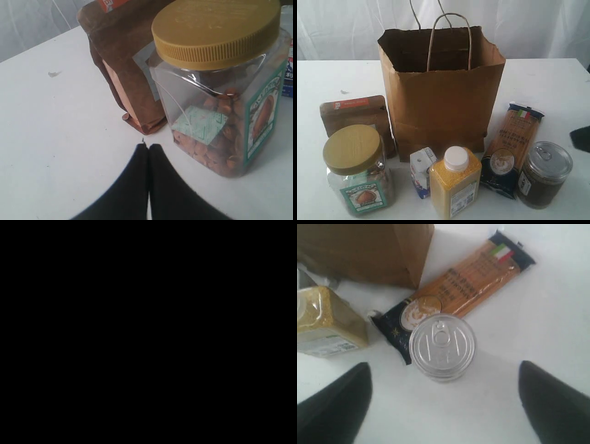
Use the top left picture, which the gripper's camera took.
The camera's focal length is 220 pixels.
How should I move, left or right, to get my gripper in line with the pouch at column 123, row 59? left
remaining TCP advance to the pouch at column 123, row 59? 0.139 m
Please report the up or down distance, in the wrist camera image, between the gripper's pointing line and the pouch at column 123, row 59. 0.027 m up
